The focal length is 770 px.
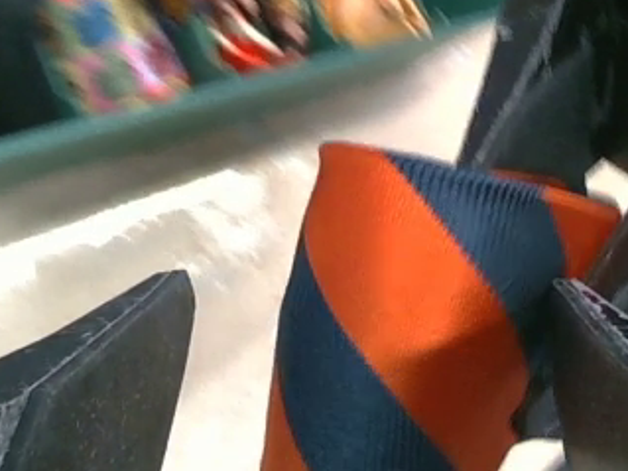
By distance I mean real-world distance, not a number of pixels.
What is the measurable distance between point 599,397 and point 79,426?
70 millimetres

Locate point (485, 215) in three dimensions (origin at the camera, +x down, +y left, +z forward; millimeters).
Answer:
(-3, -28, 124)

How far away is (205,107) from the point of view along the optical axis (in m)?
0.29

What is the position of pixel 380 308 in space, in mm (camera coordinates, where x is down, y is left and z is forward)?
(12, -11, 125)

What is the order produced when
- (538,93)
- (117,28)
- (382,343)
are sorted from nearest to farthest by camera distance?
(382,343) < (538,93) < (117,28)

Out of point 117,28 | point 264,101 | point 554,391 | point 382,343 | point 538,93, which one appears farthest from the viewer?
point 264,101

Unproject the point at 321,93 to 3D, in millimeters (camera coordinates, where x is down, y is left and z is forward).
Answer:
(-73, -4, 390)

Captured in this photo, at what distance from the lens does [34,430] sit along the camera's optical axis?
0.300 ft

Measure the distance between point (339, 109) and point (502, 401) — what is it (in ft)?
0.96

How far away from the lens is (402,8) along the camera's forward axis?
1.184 feet

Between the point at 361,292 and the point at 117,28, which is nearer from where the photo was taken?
the point at 361,292

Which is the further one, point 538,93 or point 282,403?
point 538,93

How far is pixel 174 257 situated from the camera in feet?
1.16

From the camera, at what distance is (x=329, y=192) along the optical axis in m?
0.13

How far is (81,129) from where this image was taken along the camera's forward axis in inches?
10.13

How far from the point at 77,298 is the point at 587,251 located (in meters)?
0.24

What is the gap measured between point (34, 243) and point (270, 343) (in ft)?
0.36

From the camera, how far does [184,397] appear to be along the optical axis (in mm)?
341

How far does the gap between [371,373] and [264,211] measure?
25.7cm

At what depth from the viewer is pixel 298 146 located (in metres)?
0.40

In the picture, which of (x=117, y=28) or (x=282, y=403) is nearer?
(x=282, y=403)

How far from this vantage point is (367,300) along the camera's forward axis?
4.96 inches

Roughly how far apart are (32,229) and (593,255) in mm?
248
